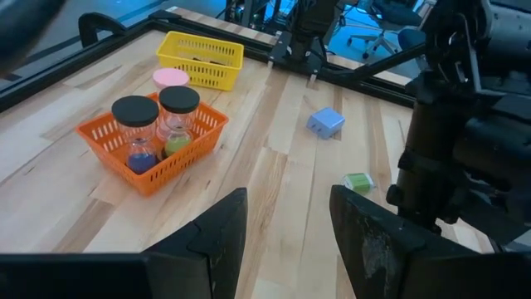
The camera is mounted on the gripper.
Which direction of camera yaw, left or right, would take the orange basket at [98, 131] farther from the middle of the image?
right
If a crop mistakenly cut the part of the orange basket at [98, 131] out of the photo, which half was removed, left or right?
left
If the small blue block at [327, 120] were pushed sideways until it fit snugly against the pink cap at [168, 77], which way would it travel in the photo, left or right?
left
In which direction, rightward or leftward from the camera, would a sideways sweep of the pink cap at [168, 77] bring it into contact with the small blue block at [327, 120]?
rightward
